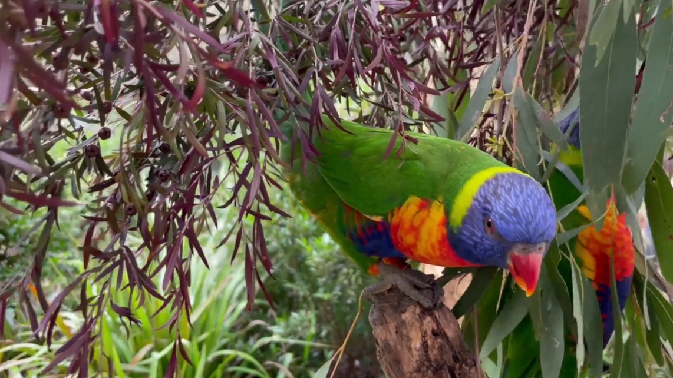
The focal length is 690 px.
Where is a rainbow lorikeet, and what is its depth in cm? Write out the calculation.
Pixel: (421, 204)
Opposite edges: (280, 156), (550, 242)
Span in pixels = √((550 − 280)² + (242 − 156)²) = 283 px
Real span ≈ 15.5 cm
Distance = focal length × real span ÷ span in pixels = 690 × 15.5 ÷ 283 = 37.8 cm
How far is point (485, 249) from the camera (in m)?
0.34
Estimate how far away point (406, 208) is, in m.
0.38
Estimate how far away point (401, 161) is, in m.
0.38
